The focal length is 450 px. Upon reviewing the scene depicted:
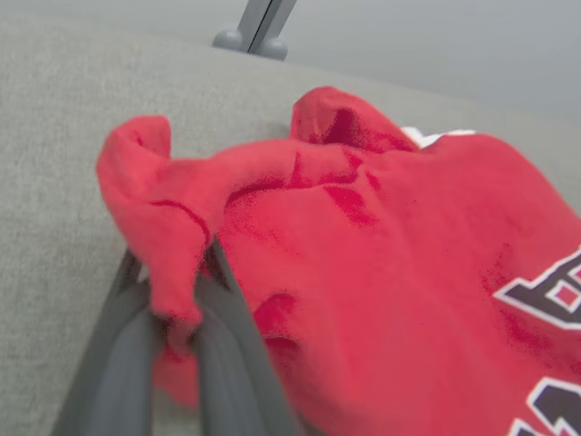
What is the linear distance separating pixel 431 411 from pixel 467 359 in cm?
2.5

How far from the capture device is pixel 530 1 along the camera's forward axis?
0.677 metres

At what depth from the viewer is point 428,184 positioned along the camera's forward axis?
0.198m

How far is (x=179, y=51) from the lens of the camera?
277 millimetres

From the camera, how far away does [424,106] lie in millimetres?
370

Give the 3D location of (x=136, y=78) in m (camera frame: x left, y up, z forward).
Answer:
(0.086, 0.079, 0.235)

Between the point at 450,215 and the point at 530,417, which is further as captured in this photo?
the point at 450,215

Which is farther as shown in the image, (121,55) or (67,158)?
(121,55)

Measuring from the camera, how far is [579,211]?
34.0 centimetres

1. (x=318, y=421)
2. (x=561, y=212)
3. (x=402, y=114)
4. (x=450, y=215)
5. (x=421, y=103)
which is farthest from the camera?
(x=421, y=103)

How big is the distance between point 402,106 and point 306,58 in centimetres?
34.6

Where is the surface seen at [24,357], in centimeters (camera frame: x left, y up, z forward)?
(7.9, -4.3, 12.1)

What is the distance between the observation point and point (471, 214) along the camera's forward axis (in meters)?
0.205

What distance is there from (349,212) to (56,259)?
0.358 feet

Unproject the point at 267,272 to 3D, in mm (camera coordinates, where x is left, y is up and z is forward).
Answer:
(7, -17, 139)

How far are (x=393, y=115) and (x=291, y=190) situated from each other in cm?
18.8

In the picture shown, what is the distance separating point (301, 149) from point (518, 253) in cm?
10.2

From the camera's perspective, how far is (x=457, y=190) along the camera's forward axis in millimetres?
204

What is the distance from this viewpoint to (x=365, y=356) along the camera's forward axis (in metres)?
0.151

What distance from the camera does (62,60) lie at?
21.9 centimetres

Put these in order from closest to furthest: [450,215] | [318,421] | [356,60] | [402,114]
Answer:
1. [318,421]
2. [450,215]
3. [402,114]
4. [356,60]

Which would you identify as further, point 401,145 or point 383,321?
point 401,145

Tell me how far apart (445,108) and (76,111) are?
0.962 ft
